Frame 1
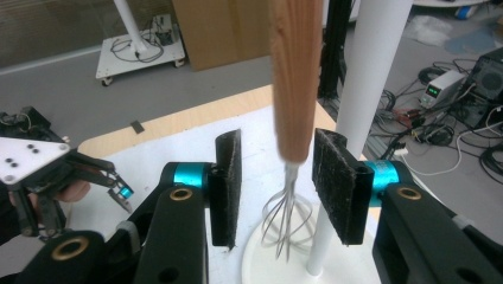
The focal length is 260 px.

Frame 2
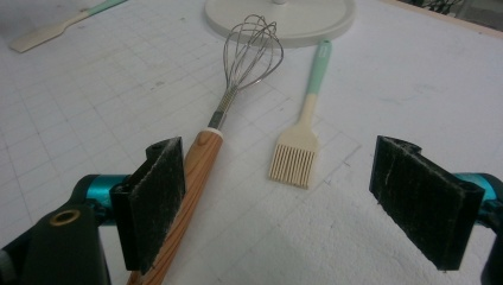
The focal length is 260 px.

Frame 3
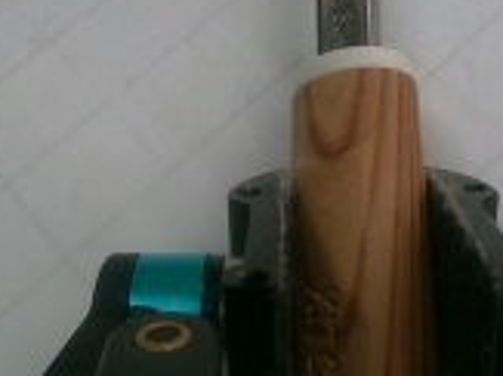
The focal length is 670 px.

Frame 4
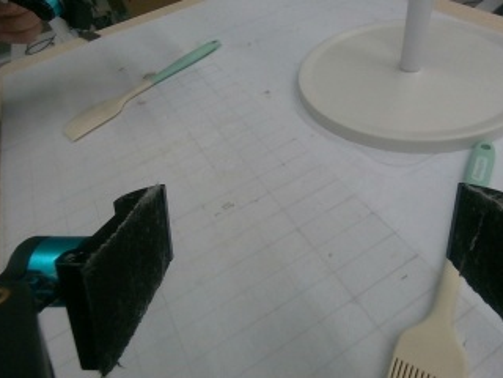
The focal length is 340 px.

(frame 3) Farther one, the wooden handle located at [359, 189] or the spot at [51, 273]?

spot at [51, 273]

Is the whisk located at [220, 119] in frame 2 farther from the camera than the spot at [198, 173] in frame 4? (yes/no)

No.

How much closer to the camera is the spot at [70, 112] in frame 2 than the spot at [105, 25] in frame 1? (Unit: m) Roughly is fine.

2.0

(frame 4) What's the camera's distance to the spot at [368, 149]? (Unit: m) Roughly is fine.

0.3

